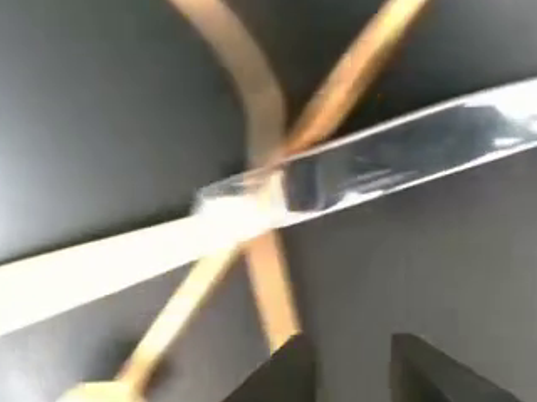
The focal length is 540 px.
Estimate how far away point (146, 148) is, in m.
0.143
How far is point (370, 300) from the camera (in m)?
0.155
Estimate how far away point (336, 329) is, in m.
0.161
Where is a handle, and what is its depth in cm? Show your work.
Position in the image: (12, 295)
Endpoints: (42, 254), (61, 310)
Size in pixels = √((61 - 42)² + (310 - 254)²) = 59 px
Physical size ≈ 1.9 cm
Depth = focal length · physical size / size in pixels = 540 · 1.9 / 59 = 17.4 cm
